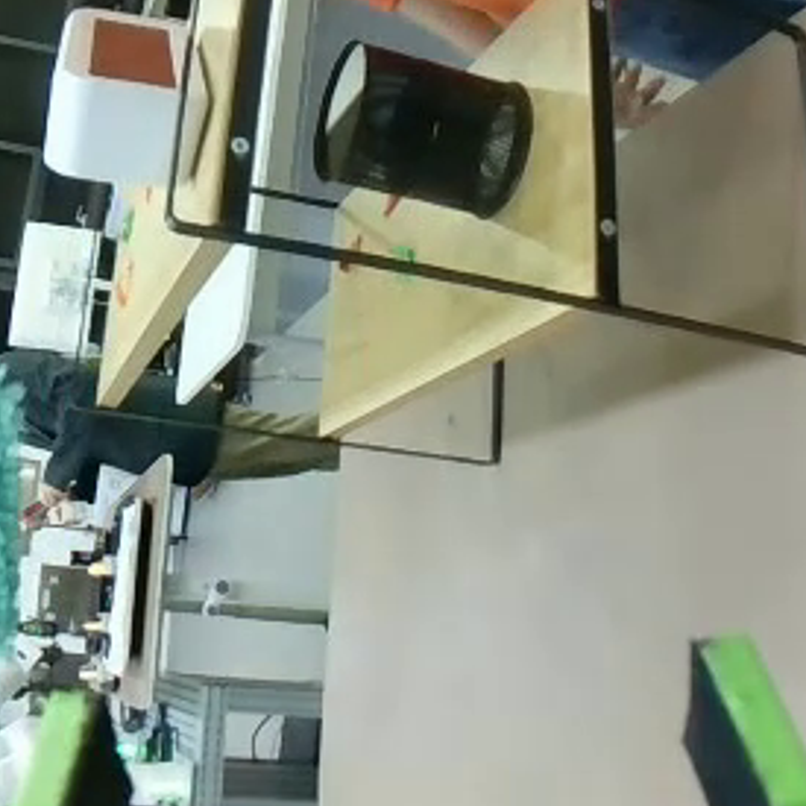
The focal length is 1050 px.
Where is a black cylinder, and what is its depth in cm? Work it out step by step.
Position in the image: (411, 127)
Edges: (324, 106), (526, 156)
Size in the image = √((526 - 324)² + (156 - 106)²) = 208 px
Real size ≈ 11.6 cm
Distance from the camera = focal length · real size / size in the image = 1050 · 11.6 / 208 = 58.6 cm
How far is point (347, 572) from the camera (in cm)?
119.2
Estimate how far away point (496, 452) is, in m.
0.89
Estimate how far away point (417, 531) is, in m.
1.02
